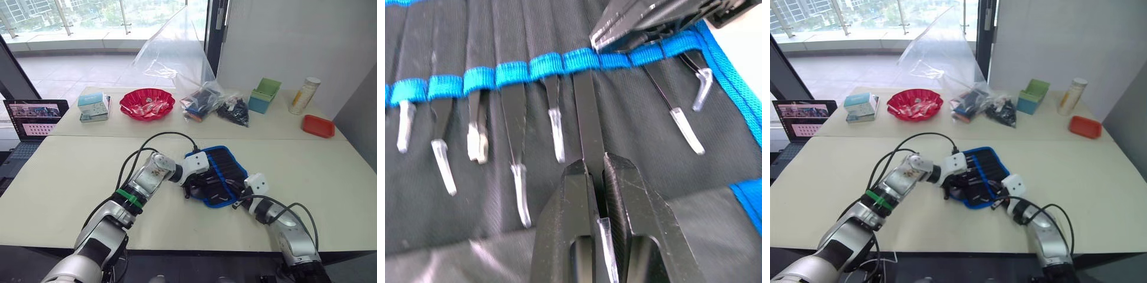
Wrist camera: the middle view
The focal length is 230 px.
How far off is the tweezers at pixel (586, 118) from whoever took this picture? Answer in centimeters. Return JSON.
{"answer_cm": 10.6}
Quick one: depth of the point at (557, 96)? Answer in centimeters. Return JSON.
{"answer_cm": 11.5}
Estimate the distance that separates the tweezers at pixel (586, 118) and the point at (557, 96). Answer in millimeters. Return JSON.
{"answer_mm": 20}
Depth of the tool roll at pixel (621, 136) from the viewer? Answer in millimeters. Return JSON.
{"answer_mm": 108}
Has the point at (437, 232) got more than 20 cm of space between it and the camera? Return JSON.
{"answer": false}
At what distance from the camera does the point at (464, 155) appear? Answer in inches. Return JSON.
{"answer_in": 4.4}
